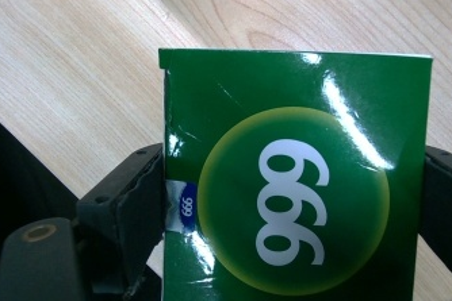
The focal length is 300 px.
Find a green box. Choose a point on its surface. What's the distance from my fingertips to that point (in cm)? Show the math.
Where the fingertips would meet: pixel (283, 156), depth ~ 11.2 cm
Green box: pixel (295, 126), depth ~ 8.0 cm
Ahead = object depth - fingertip depth = 8.0 - 11.2 = -3.2 cm
Right of the fingertips ~ 0.1 cm
Down from the fingertips ~ -1.0 cm
Distance = sqrt(ahead**2 + right**2 + down**2) = sqrt((-3.2)**2 + 0.1**2 + (-1.0)**2) = 3.4 cm
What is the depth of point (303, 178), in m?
0.081
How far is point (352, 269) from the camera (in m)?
0.082
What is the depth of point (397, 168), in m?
0.080
